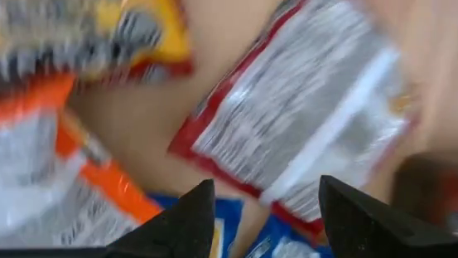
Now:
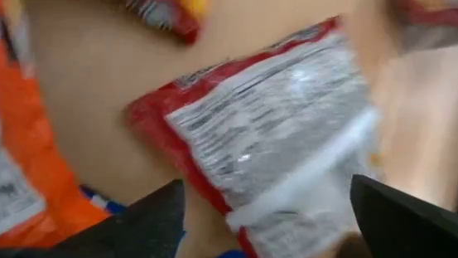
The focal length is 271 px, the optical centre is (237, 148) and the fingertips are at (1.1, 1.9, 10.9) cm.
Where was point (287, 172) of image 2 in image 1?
[292, 160]
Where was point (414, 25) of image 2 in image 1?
out of view
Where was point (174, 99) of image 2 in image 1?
[193, 130]
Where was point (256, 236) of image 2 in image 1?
[286, 203]
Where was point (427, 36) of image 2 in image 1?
out of view
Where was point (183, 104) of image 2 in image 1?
[201, 130]
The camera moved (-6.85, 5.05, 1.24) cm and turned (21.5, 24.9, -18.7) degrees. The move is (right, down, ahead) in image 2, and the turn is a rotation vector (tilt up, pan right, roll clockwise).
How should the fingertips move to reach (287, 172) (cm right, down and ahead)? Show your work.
Same point in image 1: (292, 160)
Lens distortion: small
With the camera's turn undone = (292, 160) rotated by (-21.5, -24.9, 18.7) degrees = (146, 268)
Parallax in x = 146 - 287 = -141 px
Pixels from centre = 146 - 237 = -91 px
Depth = (focal length * move right - pixels from centre * move ahead) / parallax = (271 * (-6.85) - (-91) * 1.24) / (-141) = (-1856.35 - (-112.84)) / (-141) = -1743.51 / (-141) = 12.4 cm
Right of the camera = (x - centre x) * depth / focal length = (287 - 237) * 12.4 / 271 = 2.3 cm
Down from the camera = (y - centre y) * depth / focal length = (172 - 148) * 12.4 / 271 = 1.1 cm
Offset = (right, down, depth) - fingertips = (2.3, 1.1, 12.4) - (1.1, 1.9, 10.9) = (1.2, -0.8, 1.5) cm
Would the fingertips close on that exact spot? no
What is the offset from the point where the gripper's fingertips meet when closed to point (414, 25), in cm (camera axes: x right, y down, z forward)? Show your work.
Same point in image 1: out of view, so can't triangulate
Depth: about 22.7 cm
Right of the camera: about 15.1 cm
Down from the camera: about -10.4 cm
Offset = (right, down, depth) - fingertips = (15.1, -10.4, 22.7) - (1.1, 1.9, 10.9) = (14.0, -12.3, 11.8) cm
Would the fingertips close on that exact spot? no
